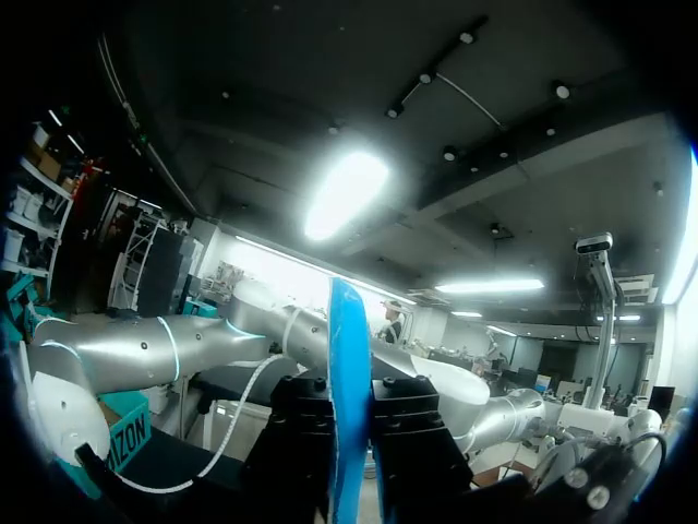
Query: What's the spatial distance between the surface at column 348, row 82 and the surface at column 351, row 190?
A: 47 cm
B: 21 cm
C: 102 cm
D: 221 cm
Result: C: 102 cm
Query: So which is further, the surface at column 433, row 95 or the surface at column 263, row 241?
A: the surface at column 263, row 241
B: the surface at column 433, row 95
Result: A: the surface at column 263, row 241
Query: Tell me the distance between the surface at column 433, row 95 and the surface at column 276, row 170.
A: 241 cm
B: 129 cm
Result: A: 241 cm
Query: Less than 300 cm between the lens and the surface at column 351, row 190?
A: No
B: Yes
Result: B: Yes
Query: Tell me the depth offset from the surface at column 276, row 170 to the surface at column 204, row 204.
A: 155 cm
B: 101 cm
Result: B: 101 cm
